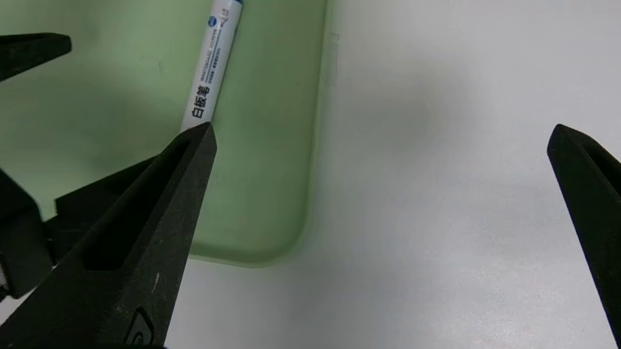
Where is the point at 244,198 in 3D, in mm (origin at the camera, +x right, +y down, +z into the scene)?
(-39, 14, 268)

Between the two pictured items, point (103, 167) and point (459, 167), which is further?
point (103, 167)

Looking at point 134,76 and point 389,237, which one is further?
point 134,76

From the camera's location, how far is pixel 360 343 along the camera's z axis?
0.839ft

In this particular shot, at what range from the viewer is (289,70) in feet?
0.85

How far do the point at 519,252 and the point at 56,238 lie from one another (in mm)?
221

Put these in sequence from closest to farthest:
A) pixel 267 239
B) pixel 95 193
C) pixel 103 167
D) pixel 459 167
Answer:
pixel 95 193, pixel 459 167, pixel 267 239, pixel 103 167

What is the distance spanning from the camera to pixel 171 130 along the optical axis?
0.28 m

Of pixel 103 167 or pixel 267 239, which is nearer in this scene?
pixel 267 239

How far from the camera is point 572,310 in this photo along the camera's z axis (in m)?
0.23

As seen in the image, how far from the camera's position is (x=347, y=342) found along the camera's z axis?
10.14 inches

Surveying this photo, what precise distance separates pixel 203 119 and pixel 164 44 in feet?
0.20

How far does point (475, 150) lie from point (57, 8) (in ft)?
0.93

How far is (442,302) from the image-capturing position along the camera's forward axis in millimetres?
244

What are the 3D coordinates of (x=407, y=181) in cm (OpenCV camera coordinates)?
(5.6, 0.4, 24.8)

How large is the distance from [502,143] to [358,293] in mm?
118

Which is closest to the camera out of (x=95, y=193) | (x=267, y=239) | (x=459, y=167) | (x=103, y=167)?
(x=95, y=193)

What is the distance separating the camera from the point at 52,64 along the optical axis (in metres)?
0.30

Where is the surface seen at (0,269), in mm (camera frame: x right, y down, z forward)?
(-112, 34, 167)

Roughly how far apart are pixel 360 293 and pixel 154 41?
0.20 m

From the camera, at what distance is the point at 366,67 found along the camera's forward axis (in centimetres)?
25.2

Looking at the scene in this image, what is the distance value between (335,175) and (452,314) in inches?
4.04

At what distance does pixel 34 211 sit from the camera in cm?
16.1
